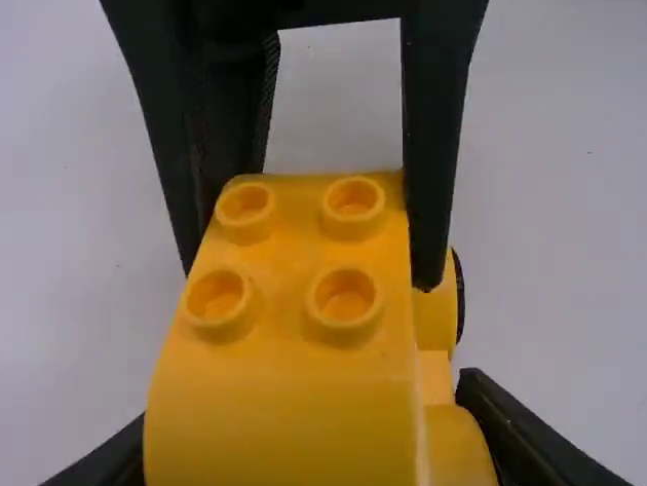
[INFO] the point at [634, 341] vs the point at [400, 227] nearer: the point at [400, 227]
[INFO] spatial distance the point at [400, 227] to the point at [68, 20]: 0.323 meters
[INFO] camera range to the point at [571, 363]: 0.108 meters
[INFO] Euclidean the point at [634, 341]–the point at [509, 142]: 0.092 meters
